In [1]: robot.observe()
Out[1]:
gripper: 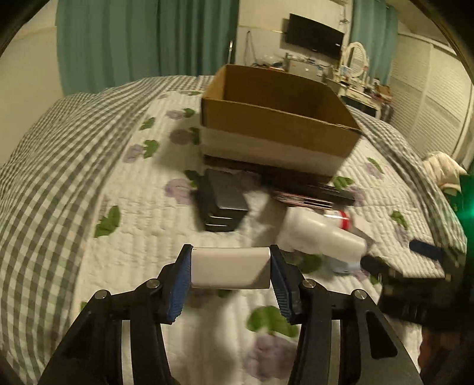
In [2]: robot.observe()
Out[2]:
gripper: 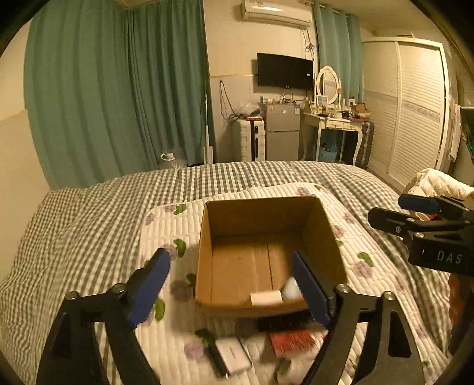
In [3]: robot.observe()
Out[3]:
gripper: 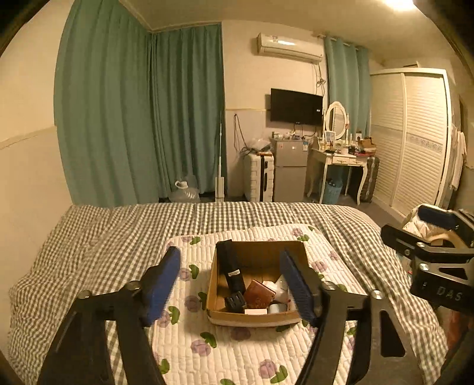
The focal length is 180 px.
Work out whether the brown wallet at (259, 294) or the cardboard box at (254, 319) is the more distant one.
The brown wallet
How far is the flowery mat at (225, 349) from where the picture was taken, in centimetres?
29.1 cm
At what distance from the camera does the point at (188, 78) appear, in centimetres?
185.7 cm
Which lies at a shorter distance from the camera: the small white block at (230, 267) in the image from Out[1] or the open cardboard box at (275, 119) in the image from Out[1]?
The small white block
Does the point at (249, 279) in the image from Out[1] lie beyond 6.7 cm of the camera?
Yes
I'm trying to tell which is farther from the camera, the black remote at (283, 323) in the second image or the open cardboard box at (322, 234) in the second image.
The open cardboard box
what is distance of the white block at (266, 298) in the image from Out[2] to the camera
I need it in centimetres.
25.7 cm
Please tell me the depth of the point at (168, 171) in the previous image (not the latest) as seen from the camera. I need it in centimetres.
62.8 cm
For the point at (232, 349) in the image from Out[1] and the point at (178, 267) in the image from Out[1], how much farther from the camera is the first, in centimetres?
2.4 cm
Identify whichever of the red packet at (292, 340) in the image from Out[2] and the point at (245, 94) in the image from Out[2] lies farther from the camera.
The point at (245, 94) in the image from Out[2]
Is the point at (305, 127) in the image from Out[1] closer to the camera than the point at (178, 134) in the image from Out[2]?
Yes
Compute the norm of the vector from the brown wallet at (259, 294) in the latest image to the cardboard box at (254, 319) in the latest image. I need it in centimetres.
8.9 cm
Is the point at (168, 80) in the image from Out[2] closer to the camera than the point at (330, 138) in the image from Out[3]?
Yes
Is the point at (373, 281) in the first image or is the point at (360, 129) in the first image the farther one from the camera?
The point at (360, 129) in the first image
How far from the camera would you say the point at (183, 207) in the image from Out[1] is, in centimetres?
20.2 cm
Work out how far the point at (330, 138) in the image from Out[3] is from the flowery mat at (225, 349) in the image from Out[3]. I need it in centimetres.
246.2 cm
